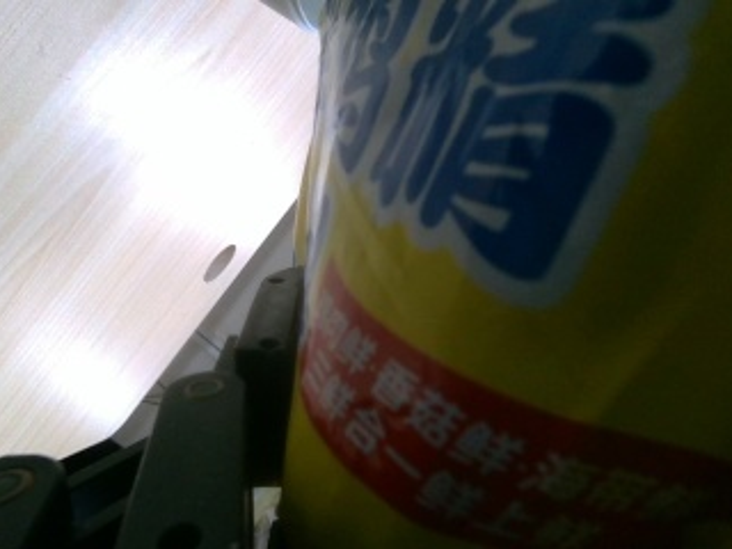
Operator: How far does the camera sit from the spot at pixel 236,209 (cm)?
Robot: 38.3 centimeters
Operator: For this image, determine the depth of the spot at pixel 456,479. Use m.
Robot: 0.057 meters
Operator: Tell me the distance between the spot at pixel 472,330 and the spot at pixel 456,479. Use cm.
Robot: 1.8 centimeters
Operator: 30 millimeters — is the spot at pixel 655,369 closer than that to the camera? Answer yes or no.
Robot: no
